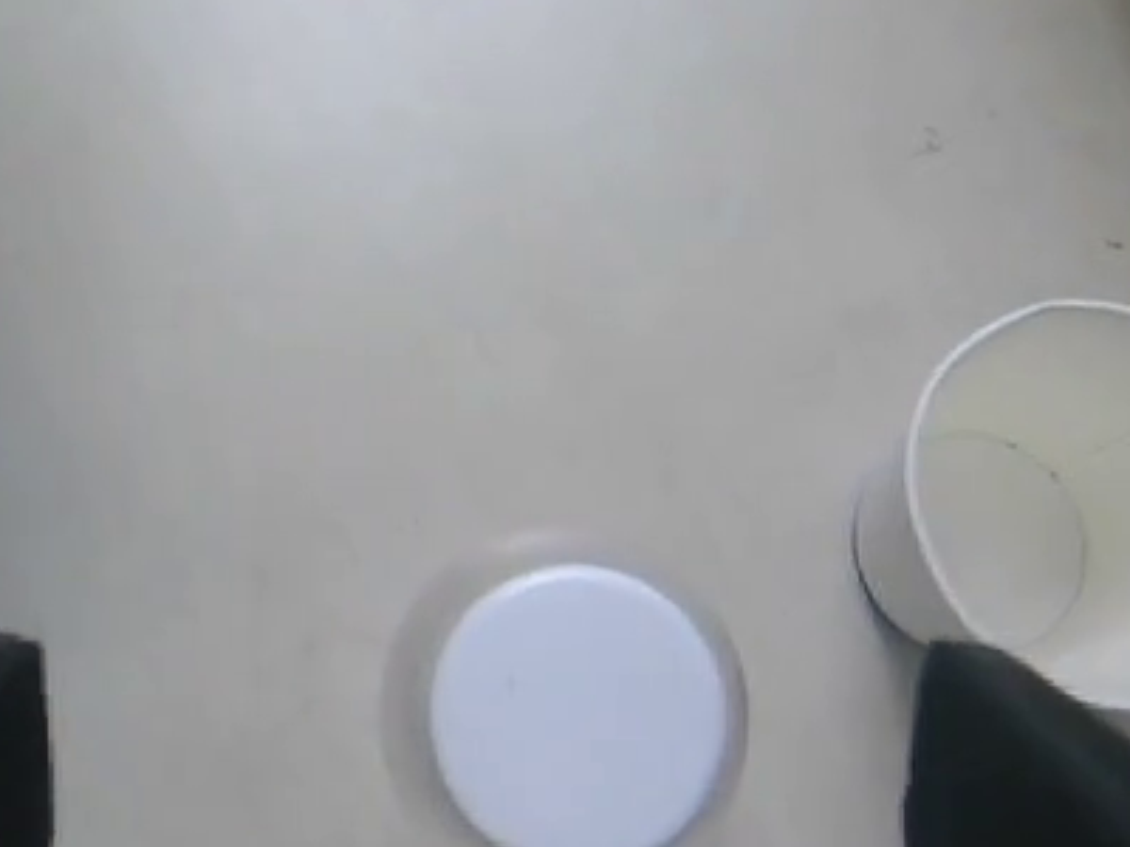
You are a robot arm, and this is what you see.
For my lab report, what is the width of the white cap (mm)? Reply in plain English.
Around 38 millimeters across.
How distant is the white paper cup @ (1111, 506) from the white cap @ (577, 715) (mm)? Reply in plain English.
Close to 192 millimeters.
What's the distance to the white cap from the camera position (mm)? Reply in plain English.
Roughly 179 millimeters from the viewpoint.
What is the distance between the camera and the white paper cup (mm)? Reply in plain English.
The depth is 320 millimeters.
